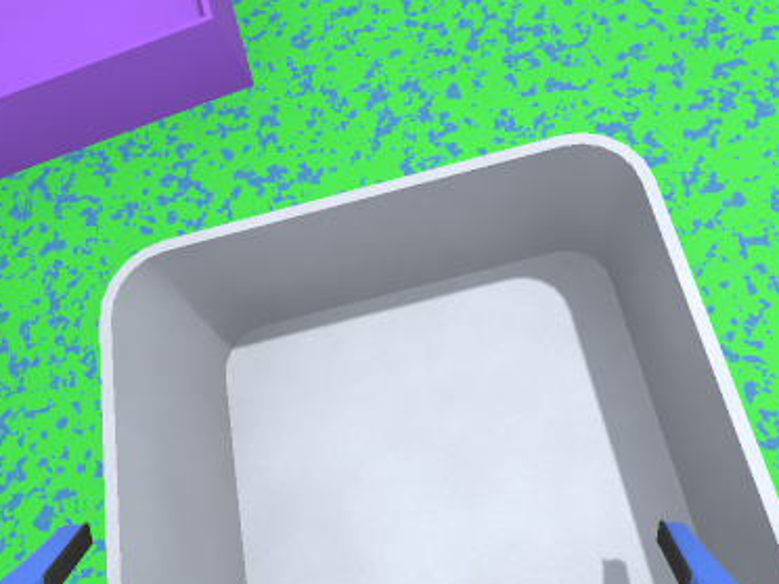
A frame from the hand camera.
Q: fingertips to pixel (97, 233), full move in tool frame pls
Use centimetres.
A: Left: 9.6 cm, then up: 3.5 cm, then forward: 10.3 cm.
Q: Does the bin at (432, 453) lie closer than 2 cm to the tips of the claw? True or false?
A: False.
Q: Pixel (292, 103), left of the hand or right of it?
A: Left.
Q: Is pixel (292, 103) still farther away than 30 cm along the line the tool tip is pointing? True or false?
A: False.
